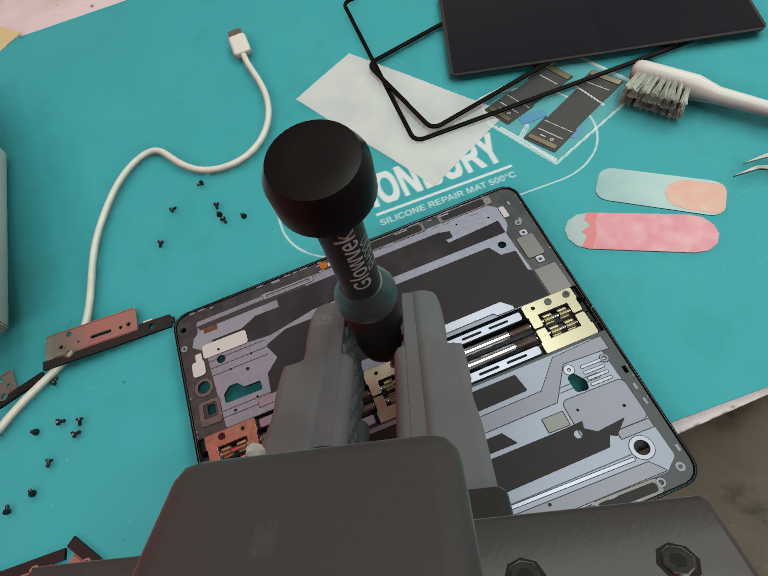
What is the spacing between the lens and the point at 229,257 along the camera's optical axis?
9.20 inches

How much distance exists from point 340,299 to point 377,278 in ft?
0.04

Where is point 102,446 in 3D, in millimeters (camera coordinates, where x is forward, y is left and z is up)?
(201, 110, -62)

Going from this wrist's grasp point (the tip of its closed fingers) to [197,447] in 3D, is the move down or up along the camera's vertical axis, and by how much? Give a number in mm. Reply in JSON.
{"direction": "down", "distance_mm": 44}

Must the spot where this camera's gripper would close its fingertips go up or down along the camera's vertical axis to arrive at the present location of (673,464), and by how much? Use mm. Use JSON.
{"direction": "down", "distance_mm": 42}

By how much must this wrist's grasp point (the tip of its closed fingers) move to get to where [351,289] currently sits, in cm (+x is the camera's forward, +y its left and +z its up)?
(-4.1, 0.7, 1.4)

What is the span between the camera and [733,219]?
20.6 centimetres

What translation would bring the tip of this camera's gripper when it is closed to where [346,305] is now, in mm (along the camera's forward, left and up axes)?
(-33, 8, 10)

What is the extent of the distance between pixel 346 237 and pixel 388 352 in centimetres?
6.3

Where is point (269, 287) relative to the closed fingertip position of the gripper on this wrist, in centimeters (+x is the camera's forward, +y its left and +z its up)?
(5.9, 4.8, 1.5)

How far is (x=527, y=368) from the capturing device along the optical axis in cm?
18.5

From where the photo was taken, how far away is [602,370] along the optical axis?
18.0cm

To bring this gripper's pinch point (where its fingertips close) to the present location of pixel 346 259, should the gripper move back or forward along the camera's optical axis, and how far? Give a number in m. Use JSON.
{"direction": "back", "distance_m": 0.055}

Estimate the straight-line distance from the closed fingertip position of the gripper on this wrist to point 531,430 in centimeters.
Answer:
6.4

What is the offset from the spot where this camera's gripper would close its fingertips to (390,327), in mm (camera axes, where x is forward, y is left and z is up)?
(-21, -2, 4)

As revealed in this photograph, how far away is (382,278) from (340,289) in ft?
0.03

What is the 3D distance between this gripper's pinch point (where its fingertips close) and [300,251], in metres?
0.09

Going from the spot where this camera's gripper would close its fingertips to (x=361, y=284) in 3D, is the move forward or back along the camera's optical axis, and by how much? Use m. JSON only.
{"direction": "back", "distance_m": 0.043}

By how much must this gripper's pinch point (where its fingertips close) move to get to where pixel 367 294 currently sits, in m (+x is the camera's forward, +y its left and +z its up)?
(-0.038, 0.003, 0.013)

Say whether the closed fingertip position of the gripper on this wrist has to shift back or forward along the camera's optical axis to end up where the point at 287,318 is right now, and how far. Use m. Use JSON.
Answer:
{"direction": "forward", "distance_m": 0.050}
